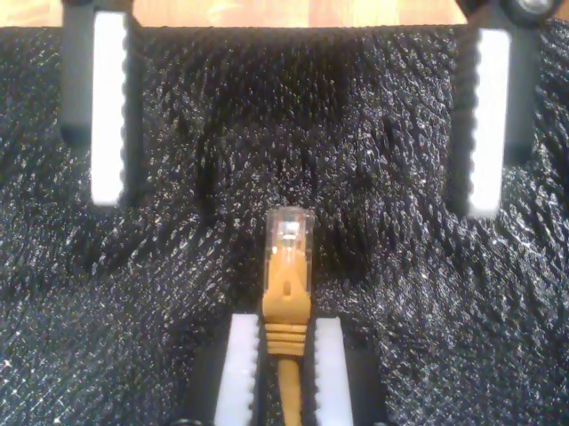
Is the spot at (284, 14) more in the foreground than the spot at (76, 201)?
no
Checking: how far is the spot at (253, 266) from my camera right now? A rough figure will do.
approximately 15 inches
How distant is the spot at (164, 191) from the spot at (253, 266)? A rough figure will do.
approximately 3 inches
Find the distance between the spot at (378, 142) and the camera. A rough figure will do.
approximately 16 inches
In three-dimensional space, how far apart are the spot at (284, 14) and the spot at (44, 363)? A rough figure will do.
approximately 15 inches
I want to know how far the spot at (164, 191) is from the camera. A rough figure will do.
approximately 16 inches
